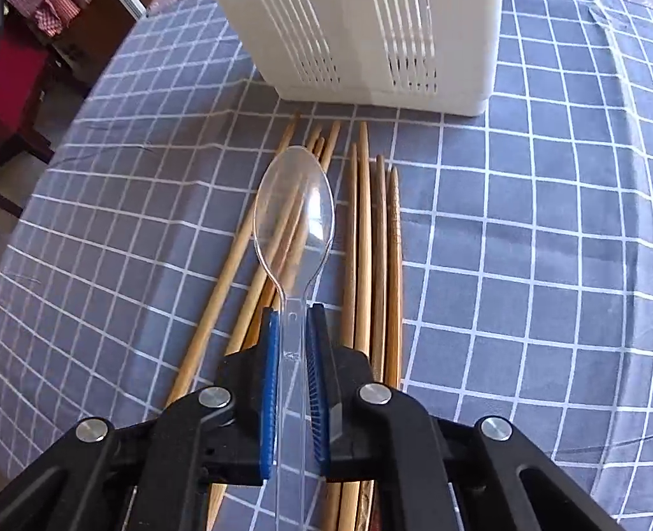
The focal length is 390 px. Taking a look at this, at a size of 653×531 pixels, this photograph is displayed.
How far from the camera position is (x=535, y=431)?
0.511 ft

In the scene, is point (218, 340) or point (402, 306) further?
point (218, 340)

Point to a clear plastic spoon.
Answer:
(295, 213)

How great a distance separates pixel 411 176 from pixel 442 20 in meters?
0.088

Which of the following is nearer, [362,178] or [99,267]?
[362,178]

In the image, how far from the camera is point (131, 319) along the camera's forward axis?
22.7 cm

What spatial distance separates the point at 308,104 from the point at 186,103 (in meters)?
0.104

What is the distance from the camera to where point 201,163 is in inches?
9.80

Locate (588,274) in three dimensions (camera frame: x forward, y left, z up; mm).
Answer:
(168, -135, -8)

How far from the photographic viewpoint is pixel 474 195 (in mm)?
196

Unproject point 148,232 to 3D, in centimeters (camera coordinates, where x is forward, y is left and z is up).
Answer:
(24.4, 11.9, 2.0)

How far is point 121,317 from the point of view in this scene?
0.753ft

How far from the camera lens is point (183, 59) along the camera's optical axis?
29.4 centimetres

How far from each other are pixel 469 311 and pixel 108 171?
27.8 cm

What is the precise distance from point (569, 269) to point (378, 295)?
101 millimetres

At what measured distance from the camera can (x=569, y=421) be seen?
15.2cm

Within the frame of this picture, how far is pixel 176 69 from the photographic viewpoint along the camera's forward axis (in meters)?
0.292

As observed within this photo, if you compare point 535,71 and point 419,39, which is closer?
point 419,39
